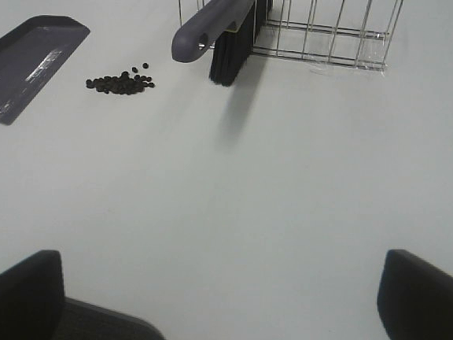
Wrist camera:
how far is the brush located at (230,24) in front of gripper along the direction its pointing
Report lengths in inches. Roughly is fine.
Roughly 15 inches ahead of the tips.

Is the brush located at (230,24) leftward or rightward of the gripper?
Pretty sure it's right.

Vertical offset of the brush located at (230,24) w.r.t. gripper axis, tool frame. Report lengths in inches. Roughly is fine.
That's 3 inches up, gripper frame.

